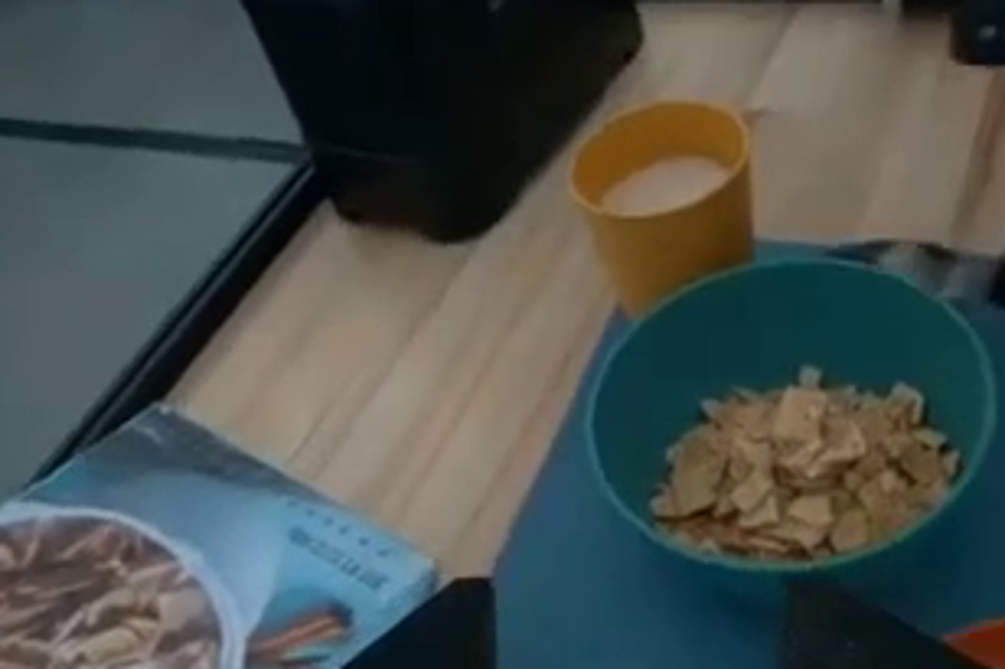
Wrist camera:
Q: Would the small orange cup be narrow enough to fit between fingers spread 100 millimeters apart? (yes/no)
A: yes
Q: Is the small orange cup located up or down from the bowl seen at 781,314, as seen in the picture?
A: up
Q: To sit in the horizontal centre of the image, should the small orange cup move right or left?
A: left
